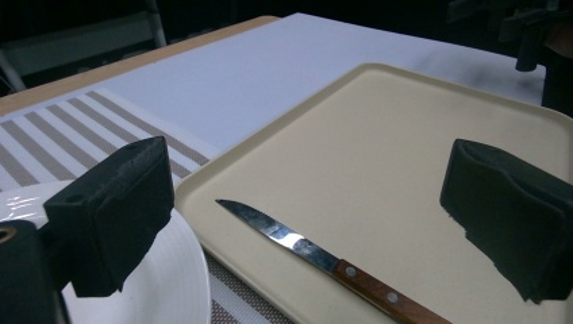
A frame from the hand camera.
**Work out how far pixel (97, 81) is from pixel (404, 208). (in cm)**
43

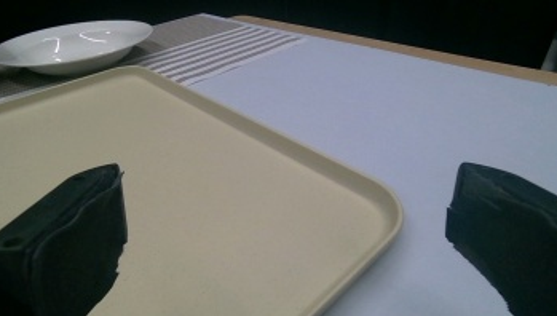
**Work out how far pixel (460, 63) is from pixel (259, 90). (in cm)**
26

